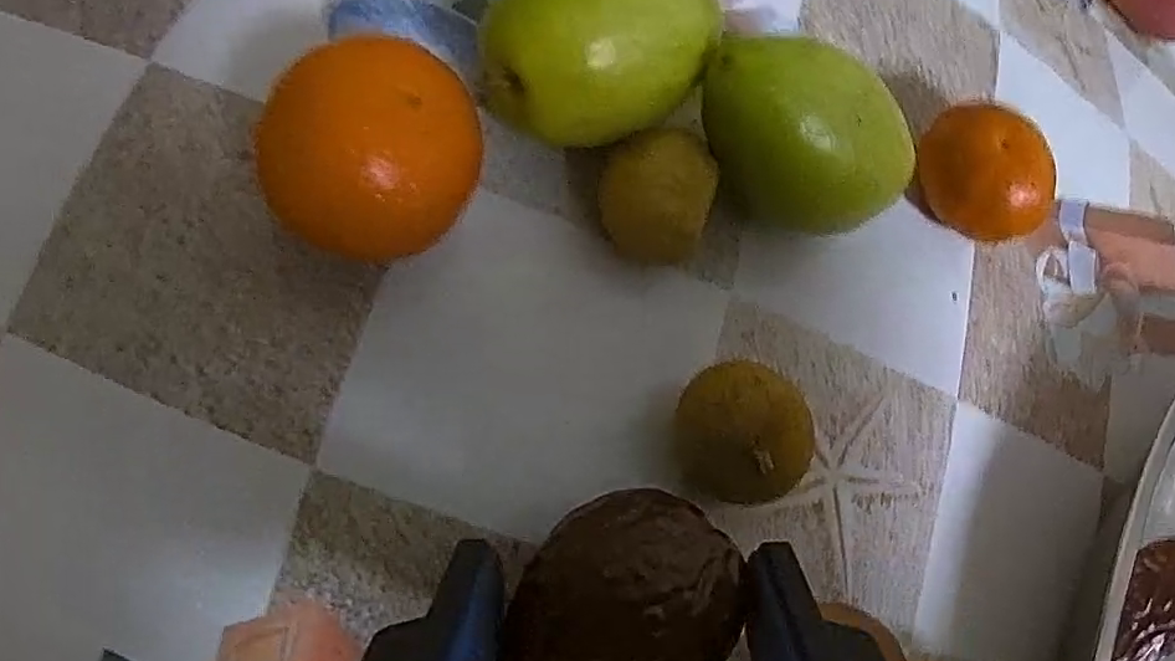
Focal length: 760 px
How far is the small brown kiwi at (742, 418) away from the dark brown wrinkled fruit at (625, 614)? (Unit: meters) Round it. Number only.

0.04

